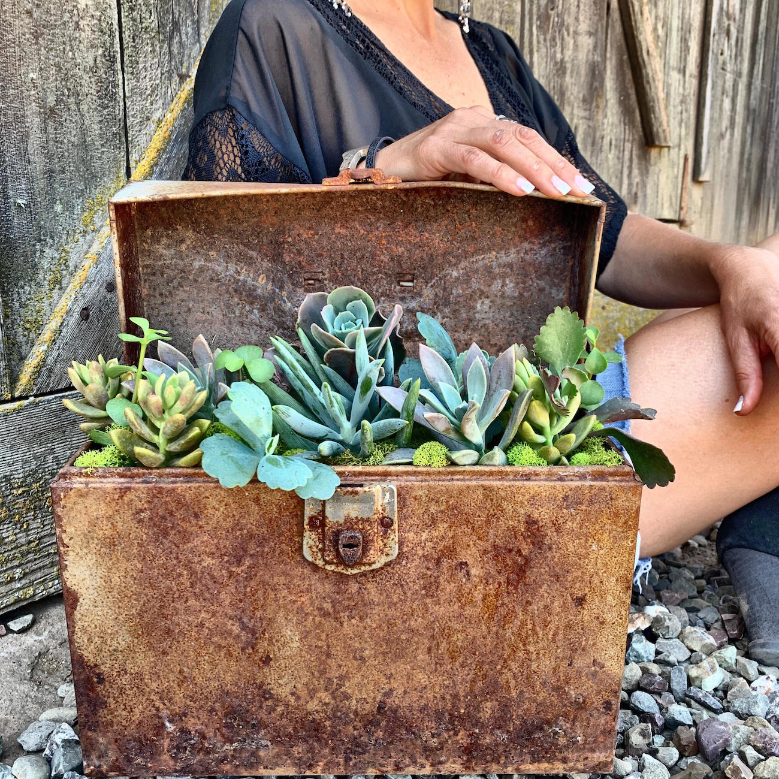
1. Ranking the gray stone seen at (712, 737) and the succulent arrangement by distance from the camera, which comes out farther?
The gray stone
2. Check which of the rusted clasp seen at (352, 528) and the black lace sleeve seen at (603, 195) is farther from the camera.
The black lace sleeve
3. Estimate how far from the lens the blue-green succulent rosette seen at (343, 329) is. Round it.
0.55 m
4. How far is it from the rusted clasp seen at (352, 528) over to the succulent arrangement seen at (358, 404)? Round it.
0.06 m
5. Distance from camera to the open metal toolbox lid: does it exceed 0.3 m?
Yes
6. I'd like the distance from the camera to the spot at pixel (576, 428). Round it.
0.54 m
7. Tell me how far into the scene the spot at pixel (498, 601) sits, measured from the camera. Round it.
0.54 m
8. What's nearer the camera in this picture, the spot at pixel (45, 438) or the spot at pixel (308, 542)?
The spot at pixel (308, 542)
